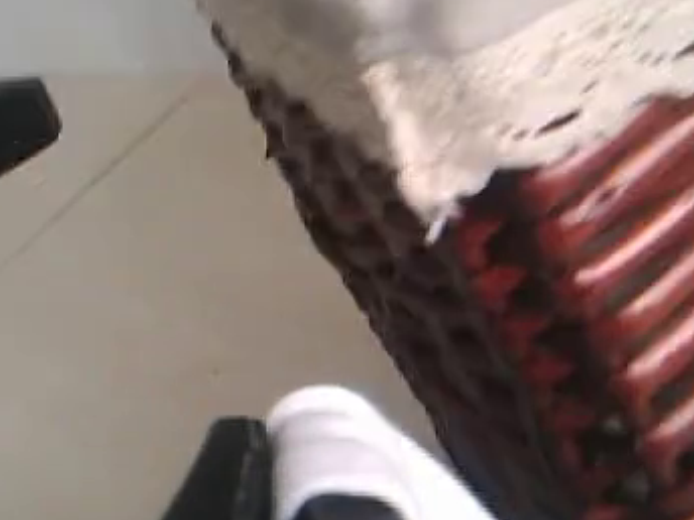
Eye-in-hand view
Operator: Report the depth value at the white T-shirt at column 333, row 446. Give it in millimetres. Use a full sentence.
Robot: From the viewpoint of this photo, the white T-shirt at column 333, row 446 is 107 mm away.
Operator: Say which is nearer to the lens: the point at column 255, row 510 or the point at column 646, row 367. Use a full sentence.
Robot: Measured from the camera, the closer of the point at column 255, row 510 and the point at column 646, row 367 is the point at column 255, row 510.
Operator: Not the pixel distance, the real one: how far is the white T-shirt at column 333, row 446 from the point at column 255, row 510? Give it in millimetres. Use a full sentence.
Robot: The distance from the white T-shirt at column 333, row 446 to the point at column 255, row 510 is 15 mm.
